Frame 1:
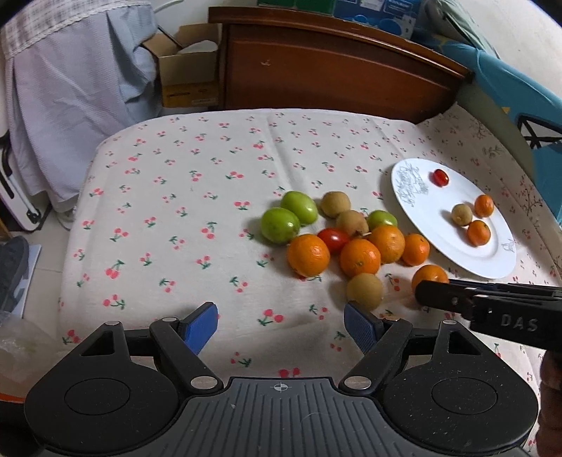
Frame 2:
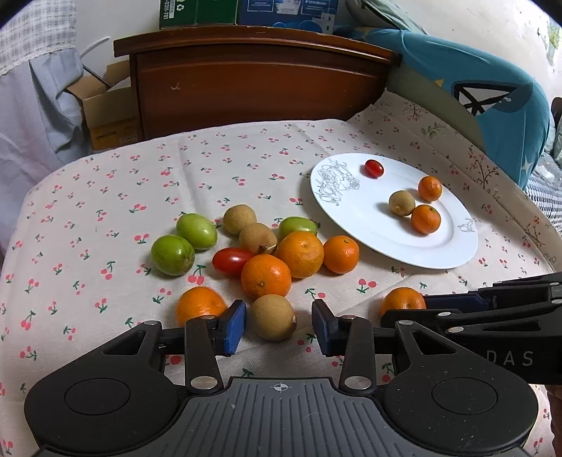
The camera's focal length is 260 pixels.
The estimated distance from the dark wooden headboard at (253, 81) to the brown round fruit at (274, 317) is 37.7 cm.
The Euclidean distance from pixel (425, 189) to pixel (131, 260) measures 31.8 cm.
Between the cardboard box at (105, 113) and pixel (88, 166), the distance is 23.8 cm.
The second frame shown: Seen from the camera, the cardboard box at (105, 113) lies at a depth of 40.2 cm.
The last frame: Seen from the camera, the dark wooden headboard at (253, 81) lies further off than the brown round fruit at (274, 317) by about 22.2 cm.
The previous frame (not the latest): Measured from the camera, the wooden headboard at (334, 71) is 36.5 cm away.
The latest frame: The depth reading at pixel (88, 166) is 26.8 cm.
